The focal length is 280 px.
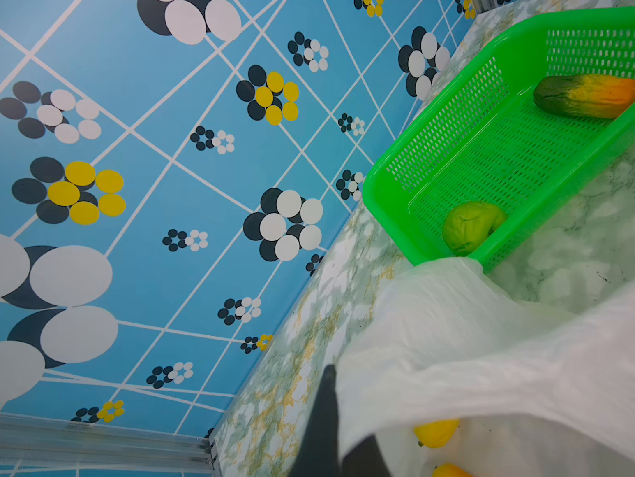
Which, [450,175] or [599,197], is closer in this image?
[599,197]

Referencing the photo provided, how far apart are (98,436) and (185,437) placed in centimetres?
15.3

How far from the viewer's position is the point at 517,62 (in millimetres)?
413

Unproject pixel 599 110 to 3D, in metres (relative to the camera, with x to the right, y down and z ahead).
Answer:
(0.363, -0.153, 0.320)

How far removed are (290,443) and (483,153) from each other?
0.542 meters

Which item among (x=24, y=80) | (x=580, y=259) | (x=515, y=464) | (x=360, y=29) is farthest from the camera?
(x=360, y=29)

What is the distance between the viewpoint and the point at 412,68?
629mm

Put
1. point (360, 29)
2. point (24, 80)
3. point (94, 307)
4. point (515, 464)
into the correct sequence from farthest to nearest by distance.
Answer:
1. point (360, 29)
2. point (94, 307)
3. point (24, 80)
4. point (515, 464)

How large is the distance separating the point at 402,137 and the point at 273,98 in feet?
0.813

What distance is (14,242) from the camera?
1.350ft

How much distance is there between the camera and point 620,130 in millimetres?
239

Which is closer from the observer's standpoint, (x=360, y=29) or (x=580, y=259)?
(x=580, y=259)

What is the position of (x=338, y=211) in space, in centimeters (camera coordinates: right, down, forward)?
(5.3, -6.2, 64.3)

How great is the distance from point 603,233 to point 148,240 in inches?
24.97

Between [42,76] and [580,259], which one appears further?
[42,76]

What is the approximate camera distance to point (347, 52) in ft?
1.799

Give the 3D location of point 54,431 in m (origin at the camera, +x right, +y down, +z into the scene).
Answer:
(-0.409, 0.280, 0.486)

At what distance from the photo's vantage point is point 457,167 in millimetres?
466

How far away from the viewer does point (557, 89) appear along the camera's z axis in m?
0.352

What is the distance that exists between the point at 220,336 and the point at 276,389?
0.154m

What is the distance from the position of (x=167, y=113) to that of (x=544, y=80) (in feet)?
1.899

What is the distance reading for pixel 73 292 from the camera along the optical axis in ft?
1.505

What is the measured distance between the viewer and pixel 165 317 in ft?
1.749
